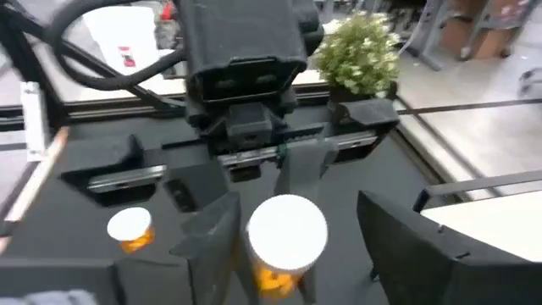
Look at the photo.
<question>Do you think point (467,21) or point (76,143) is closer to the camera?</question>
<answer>point (76,143)</answer>
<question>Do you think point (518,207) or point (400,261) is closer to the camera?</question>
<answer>point (400,261)</answer>
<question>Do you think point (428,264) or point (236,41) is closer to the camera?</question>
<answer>point (428,264)</answer>
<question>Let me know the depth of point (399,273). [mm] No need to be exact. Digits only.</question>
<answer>76</answer>
